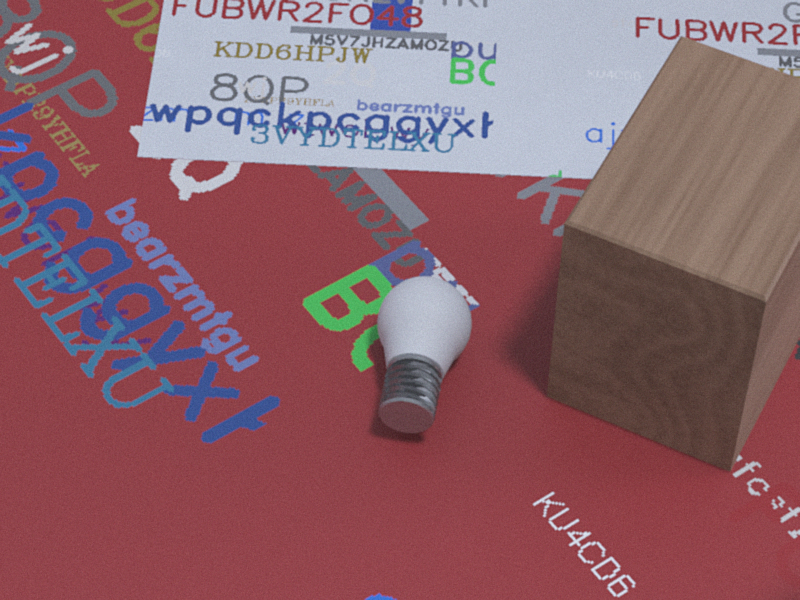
- Of the two, the block at (686, 259) and the point at (535, 88), which one is farther back? Answer in a sentence.
- Of the block at (686, 259) and the point at (535, 88), the one sitting further away is the point at (535, 88).
- The point at (437, 511) is it farther from camera than the point at (715, 23)? Answer yes or no.
- No
- Estimate the camera's range to the bulb at (419, 348). A rough figure will do. Answer in a sentence.
- The depth of the bulb at (419, 348) is 0.56 m.
- What's the depth to the point at (612, 409)? A rough figure will do. Answer in a sentence.
- The depth of the point at (612, 409) is 0.57 m.
- what depth is the point at (569, 283) at
A rough figure will do. Answer in a sentence.
- The distance between the lens and the point at (569, 283) is 0.54 m.
- Checking: how far is the point at (451, 499) from my camera right now? A rough figure will do. Answer in a sentence.
- The range from the camera to the point at (451, 499) is 0.56 m.
